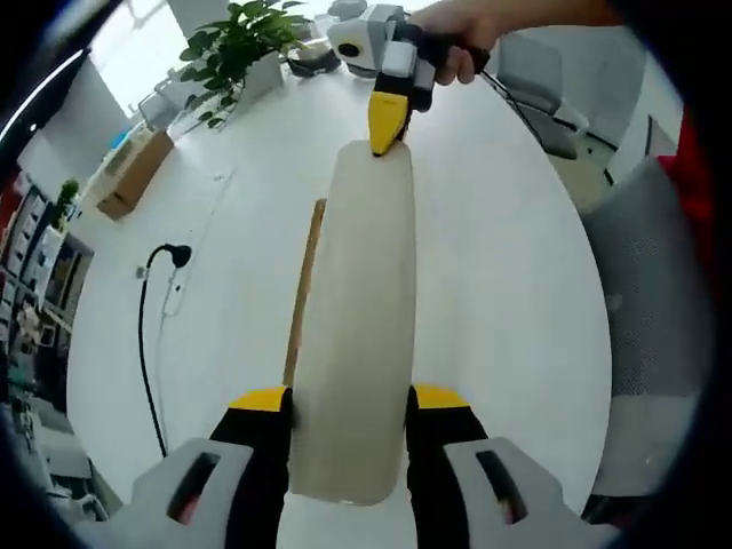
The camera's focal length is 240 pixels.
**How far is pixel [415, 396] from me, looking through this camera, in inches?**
3.8

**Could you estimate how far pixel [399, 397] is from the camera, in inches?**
3.8

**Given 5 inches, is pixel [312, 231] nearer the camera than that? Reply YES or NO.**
NO

